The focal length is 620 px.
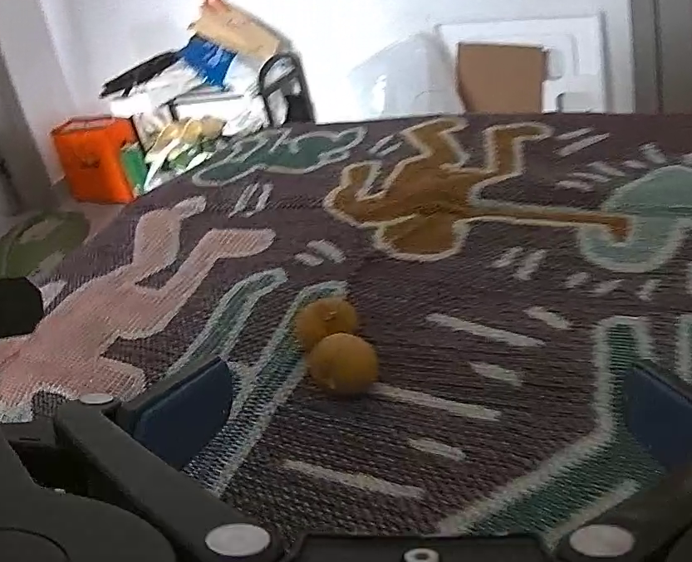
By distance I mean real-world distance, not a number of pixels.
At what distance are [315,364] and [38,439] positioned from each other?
0.172 meters

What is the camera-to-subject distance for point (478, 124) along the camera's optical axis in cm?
44.4

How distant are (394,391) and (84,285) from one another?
239 millimetres

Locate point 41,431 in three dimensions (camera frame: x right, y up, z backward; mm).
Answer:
(-48, -24, -88)

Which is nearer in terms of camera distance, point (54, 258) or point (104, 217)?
point (54, 258)

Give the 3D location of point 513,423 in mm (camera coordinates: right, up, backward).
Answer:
(61, -54, -220)

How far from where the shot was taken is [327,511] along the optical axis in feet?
0.691

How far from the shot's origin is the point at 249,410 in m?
0.258

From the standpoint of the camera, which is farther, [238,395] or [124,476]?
[238,395]

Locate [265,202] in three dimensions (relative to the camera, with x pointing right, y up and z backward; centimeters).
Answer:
(-5.5, 5.3, -41.8)

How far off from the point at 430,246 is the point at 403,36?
152.1 cm

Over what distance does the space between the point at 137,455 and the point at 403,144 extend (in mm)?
391

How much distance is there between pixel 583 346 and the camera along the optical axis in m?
0.237

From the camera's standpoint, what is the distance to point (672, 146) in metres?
0.357

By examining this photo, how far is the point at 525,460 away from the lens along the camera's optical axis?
206 millimetres

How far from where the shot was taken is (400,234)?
0.343 metres

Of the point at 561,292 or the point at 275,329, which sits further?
the point at 275,329

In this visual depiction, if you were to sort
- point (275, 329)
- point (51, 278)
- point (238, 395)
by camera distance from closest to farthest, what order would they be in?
point (238, 395) → point (275, 329) → point (51, 278)

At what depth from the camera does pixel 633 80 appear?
1.449 meters

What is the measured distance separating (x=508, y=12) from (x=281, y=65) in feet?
2.291

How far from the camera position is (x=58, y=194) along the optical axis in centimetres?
262.4

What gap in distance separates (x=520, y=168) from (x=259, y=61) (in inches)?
59.45

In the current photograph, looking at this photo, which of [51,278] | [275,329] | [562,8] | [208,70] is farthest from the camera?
[208,70]
